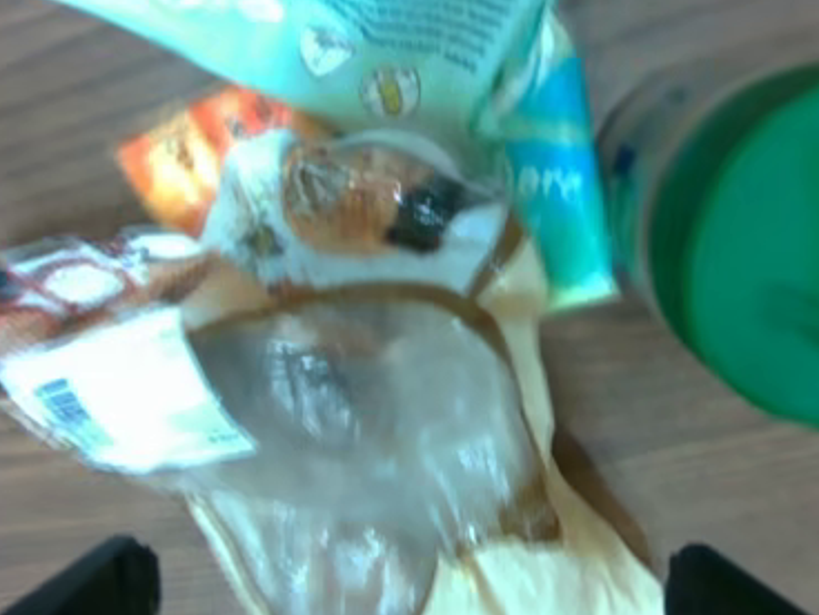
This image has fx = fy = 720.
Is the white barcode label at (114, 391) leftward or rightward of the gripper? Left
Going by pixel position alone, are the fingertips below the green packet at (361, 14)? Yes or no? Yes
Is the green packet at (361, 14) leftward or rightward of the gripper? Left
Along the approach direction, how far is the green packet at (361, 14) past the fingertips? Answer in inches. 4 in
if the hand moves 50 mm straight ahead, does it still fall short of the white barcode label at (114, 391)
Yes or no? Yes
